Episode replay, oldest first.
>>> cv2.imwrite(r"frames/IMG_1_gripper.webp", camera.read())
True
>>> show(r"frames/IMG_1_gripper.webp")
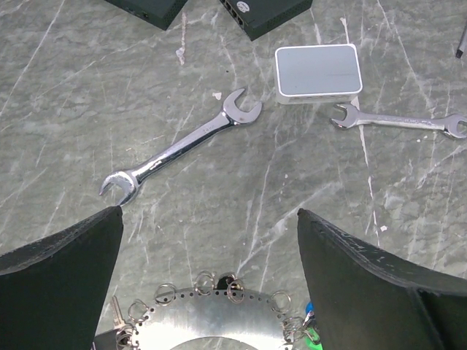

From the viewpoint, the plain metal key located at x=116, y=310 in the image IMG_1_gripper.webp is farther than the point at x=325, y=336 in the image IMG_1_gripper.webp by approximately 23.7cm.
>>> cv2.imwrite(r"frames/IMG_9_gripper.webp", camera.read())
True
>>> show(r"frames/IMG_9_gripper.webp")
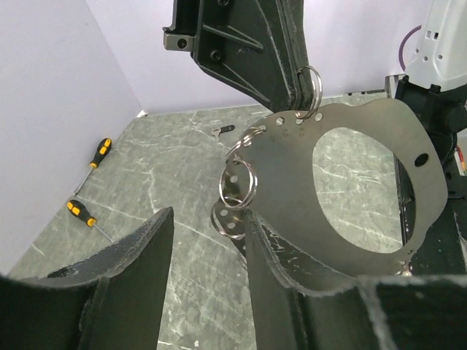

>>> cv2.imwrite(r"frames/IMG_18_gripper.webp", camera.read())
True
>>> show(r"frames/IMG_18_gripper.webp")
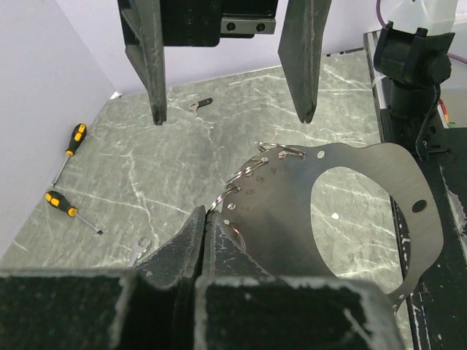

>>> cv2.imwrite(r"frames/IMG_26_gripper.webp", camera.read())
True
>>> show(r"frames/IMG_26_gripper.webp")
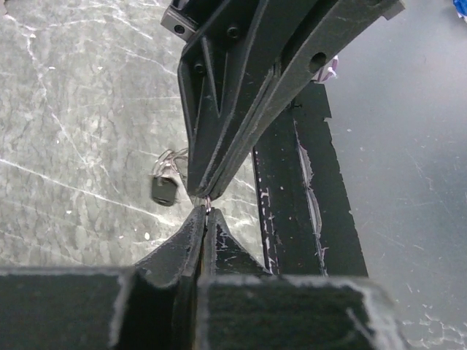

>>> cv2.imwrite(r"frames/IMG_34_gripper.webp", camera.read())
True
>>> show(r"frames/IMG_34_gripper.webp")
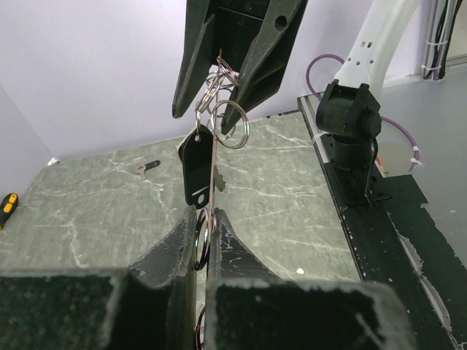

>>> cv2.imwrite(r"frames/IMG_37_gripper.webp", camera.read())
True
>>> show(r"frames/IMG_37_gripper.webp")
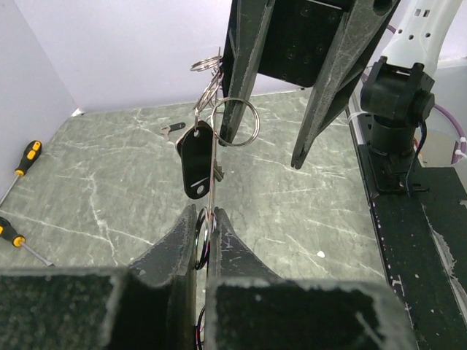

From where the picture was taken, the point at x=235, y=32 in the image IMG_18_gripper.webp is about 21.1cm away.
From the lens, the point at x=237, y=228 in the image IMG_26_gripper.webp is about 37.7cm away.
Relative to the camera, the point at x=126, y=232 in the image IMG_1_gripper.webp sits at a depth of 36.6cm.
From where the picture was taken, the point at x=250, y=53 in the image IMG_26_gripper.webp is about 12.9cm away.
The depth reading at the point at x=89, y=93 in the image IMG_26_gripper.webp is 43.2cm.
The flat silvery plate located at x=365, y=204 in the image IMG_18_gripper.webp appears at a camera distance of 44.6cm.
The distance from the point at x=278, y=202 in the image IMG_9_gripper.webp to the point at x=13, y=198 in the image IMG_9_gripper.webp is 67.7cm.
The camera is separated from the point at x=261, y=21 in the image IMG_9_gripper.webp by 15.2cm.
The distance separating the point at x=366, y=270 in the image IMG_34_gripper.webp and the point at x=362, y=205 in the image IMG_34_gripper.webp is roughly 11.3cm.
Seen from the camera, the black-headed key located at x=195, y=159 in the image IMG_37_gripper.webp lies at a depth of 14.9cm.
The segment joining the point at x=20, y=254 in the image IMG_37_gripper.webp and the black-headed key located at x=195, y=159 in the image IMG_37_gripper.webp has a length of 51.8cm.
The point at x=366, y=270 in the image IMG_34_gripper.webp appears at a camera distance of 41.2cm.
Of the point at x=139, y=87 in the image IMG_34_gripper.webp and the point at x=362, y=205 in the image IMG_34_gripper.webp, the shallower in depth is the point at x=362, y=205 in the image IMG_34_gripper.webp.
